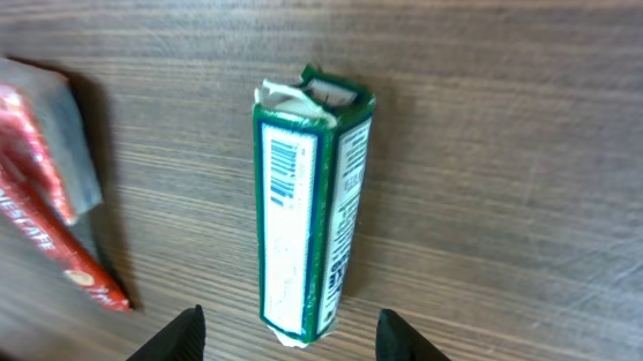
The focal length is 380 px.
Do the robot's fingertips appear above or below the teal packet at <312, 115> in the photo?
below
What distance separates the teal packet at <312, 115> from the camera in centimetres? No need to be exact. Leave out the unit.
10
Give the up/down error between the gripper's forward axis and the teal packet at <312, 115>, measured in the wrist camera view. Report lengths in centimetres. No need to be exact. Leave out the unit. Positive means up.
+5
